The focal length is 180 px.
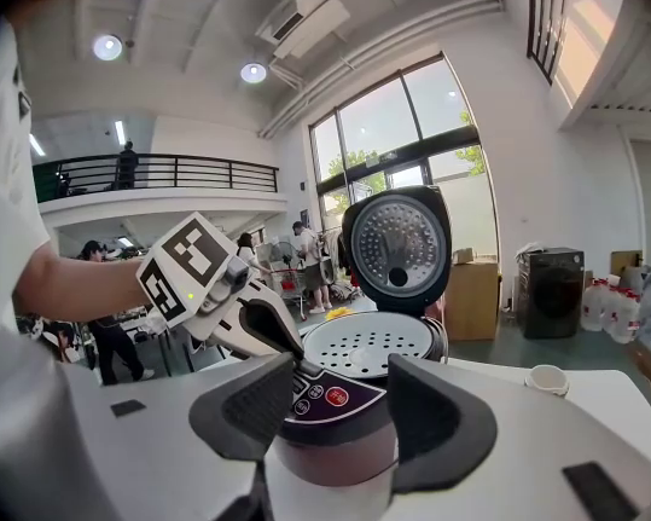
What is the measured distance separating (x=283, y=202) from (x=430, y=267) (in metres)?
5.114

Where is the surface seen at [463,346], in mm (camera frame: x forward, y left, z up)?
(1472, -1403, -885)

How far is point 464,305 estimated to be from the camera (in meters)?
1.499

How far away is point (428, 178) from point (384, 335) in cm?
321.5

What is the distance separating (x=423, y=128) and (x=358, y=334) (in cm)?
370.2

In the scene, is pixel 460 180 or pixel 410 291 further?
pixel 460 180

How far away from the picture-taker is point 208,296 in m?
0.161

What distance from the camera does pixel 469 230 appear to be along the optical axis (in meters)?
2.383

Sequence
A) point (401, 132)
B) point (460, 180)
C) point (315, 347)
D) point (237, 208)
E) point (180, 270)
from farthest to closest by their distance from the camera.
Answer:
point (237, 208) > point (401, 132) > point (460, 180) > point (315, 347) > point (180, 270)

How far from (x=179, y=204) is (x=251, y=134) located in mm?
2837

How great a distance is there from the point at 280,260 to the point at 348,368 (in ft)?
14.657

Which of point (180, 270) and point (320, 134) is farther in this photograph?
point (320, 134)

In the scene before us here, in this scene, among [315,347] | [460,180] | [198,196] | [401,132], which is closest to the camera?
[315,347]

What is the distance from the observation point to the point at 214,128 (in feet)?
12.362

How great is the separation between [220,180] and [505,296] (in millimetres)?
6040

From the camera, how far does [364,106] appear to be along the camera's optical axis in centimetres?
329.6

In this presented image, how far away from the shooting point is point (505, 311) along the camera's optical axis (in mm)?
1805

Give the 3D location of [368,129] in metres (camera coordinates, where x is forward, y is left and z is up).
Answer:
(3.325, -0.862, 2.752)

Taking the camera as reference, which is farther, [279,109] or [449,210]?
[279,109]

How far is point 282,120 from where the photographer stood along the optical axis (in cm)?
419.9

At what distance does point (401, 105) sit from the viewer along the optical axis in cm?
274.0

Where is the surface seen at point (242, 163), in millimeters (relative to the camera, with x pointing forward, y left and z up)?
(4292, 2184, 2495)

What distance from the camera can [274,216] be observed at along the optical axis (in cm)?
545.2
